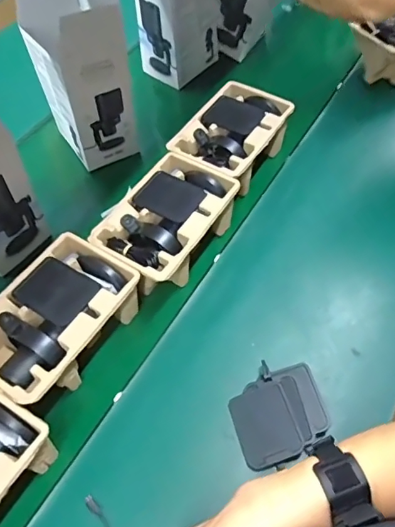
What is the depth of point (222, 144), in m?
0.839
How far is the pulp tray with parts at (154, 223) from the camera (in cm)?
77.4
